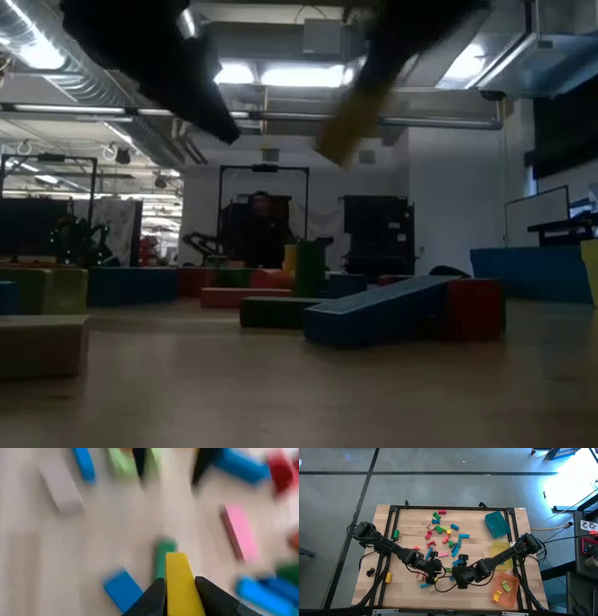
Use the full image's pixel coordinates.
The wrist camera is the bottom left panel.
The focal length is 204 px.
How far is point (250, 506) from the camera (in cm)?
29.2
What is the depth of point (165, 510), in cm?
26.3
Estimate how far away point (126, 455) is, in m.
0.25
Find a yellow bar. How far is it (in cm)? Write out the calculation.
Position in the image: (181, 607)
Edge pixels: (166, 610), (203, 610)
Span in pixels = 203 − 166 = 37 px
True span ≈ 1.4 cm
Distance from the camera = focal length × true span ÷ span in pixels = 204 × 1.4 ÷ 37 = 7.7 cm
